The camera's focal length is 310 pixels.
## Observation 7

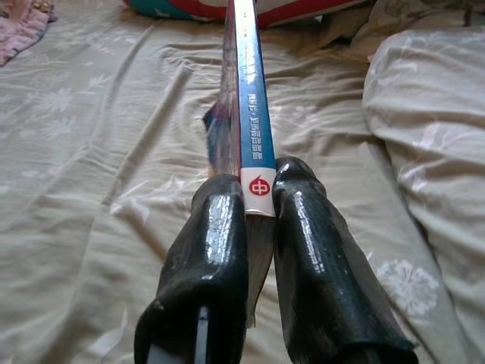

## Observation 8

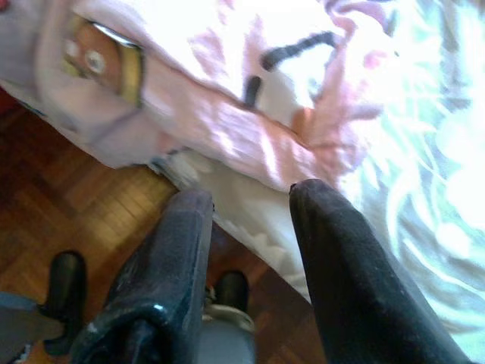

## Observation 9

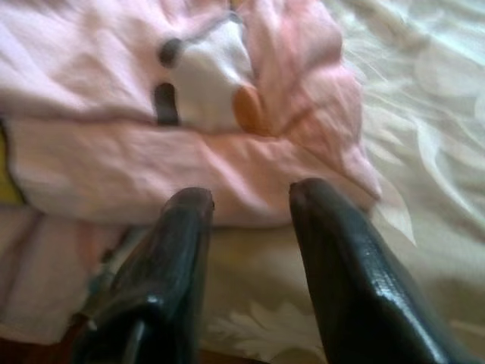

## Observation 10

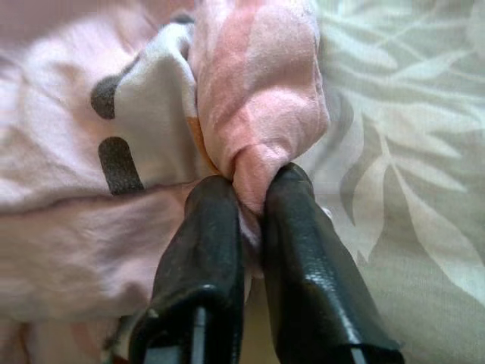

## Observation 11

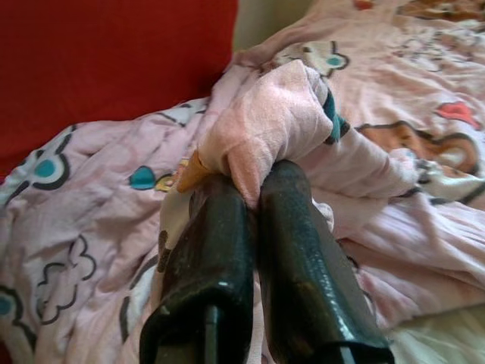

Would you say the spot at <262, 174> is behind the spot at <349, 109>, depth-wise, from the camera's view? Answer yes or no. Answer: No
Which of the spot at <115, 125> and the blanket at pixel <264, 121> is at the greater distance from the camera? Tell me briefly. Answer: Farther: the spot at <115, 125>
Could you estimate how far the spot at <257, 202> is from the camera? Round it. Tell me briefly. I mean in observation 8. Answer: About 0.25 m.
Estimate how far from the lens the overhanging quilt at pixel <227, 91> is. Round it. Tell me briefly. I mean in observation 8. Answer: It's roughly 0.20 m from the lens.
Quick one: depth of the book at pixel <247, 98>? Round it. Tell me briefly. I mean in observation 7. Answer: About 0.11 m from the camera.
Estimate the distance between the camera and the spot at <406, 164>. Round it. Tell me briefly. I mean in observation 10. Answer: I'd estimate 0.11 m.
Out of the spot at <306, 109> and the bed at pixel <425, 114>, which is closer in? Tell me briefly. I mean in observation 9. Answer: The spot at <306, 109> is closer to the camera.
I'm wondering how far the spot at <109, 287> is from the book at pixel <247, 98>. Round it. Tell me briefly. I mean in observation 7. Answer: ~0.31 m
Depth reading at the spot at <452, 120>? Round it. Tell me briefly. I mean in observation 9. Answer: 0.19 m from the camera.
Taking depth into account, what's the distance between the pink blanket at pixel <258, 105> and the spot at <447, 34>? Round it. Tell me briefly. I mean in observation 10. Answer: I get 0.11 m.
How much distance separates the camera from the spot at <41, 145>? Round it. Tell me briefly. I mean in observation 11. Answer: That's 0.45 m.
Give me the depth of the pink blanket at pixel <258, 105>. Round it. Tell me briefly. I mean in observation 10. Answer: It's 0.09 m away.
